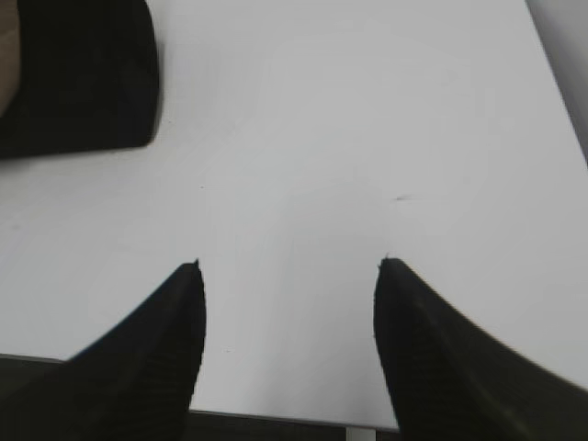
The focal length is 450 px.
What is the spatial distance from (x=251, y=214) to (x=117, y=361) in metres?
0.297

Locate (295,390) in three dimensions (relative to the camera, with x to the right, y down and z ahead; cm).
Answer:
(0.0, 12.5, 30.5)

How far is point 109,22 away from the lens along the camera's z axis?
333 mm

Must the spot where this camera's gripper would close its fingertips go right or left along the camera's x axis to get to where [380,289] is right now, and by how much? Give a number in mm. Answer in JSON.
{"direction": "right", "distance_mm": 23}

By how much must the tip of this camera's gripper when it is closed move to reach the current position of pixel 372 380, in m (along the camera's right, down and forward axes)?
(0.053, 0.095, 0.187)

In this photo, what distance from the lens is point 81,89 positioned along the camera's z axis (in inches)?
13.83

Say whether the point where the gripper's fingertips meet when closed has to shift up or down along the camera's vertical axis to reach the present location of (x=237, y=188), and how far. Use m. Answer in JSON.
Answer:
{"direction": "up", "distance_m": 0.038}

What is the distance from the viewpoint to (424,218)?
37.0 centimetres

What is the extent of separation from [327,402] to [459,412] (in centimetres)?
25.3

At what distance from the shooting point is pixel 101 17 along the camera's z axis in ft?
1.057

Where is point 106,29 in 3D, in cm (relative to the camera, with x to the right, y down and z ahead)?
(-13.8, -12.6, 33.0)

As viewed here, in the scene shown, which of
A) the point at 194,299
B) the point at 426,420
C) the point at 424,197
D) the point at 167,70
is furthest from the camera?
the point at 167,70

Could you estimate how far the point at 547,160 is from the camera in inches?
15.78

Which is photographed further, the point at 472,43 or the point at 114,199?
the point at 472,43

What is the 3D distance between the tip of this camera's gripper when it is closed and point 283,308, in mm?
218

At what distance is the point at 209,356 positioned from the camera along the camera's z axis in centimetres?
31.6

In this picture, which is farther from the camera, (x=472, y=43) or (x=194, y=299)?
(x=472, y=43)

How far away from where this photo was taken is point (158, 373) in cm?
8.2

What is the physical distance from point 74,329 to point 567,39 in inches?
21.97

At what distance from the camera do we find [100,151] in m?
0.404

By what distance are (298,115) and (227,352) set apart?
0.221 m

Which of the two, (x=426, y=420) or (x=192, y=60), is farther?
(x=192, y=60)

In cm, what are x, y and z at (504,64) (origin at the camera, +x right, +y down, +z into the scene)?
(21.0, -14.0, 45.8)

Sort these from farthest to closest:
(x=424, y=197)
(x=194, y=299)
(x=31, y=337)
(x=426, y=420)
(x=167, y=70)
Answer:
1. (x=167, y=70)
2. (x=424, y=197)
3. (x=31, y=337)
4. (x=194, y=299)
5. (x=426, y=420)

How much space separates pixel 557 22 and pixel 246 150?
38.7 cm

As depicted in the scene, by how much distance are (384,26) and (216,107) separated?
0.205 m

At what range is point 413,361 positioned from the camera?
0.093 metres
